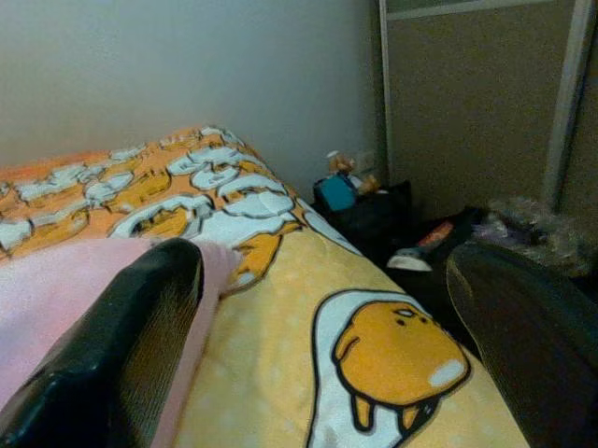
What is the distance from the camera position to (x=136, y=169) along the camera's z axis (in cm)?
90.7

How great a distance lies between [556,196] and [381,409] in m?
0.866

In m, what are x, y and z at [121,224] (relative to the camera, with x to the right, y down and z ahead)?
(-0.303, 0.006, 0.642)

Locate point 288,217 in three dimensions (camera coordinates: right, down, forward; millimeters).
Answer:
(-16, -5, 565)

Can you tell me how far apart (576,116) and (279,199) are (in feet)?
2.268

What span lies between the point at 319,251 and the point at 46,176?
0.887 metres

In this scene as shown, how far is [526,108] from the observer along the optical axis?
0.892 m

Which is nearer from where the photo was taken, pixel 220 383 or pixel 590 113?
pixel 220 383

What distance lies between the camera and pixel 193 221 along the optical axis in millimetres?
594

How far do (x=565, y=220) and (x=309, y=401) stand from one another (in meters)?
0.845

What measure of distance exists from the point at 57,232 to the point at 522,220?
98.7cm

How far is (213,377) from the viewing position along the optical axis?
0.321 m

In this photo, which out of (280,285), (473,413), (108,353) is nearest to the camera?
(108,353)

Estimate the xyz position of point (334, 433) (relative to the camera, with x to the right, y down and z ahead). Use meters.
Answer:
(0.025, 0.153, 0.272)

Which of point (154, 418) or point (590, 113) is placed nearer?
point (154, 418)

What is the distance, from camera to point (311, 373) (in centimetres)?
31.6

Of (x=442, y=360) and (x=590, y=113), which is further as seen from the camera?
(x=590, y=113)

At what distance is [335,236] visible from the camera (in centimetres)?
54.4

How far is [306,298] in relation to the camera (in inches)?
15.47

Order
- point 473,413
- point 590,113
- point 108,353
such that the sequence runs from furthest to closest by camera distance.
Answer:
1. point 590,113
2. point 473,413
3. point 108,353

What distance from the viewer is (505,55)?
2.931 feet

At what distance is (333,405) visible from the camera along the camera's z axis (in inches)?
11.39

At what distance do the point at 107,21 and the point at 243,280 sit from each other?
3.207 feet
